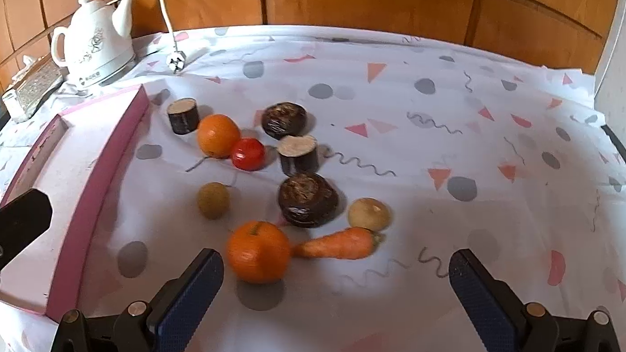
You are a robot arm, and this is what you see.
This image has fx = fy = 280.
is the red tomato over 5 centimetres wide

no

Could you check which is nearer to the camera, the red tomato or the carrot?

the carrot

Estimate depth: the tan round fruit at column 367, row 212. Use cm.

18 centimetres

